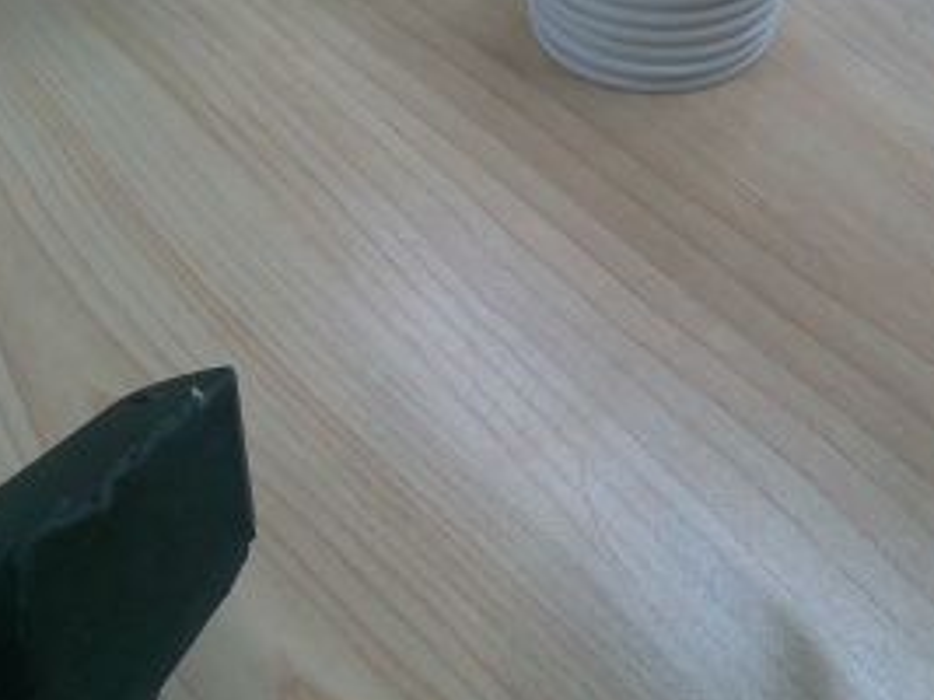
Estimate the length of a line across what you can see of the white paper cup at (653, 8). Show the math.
True span ~ 6.8 cm
Edge pixels: (529, 8), (781, 8)
Apparent span = 781 - 529 = 252 px
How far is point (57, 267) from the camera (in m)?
0.18
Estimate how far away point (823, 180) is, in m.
0.19
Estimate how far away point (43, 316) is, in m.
0.17
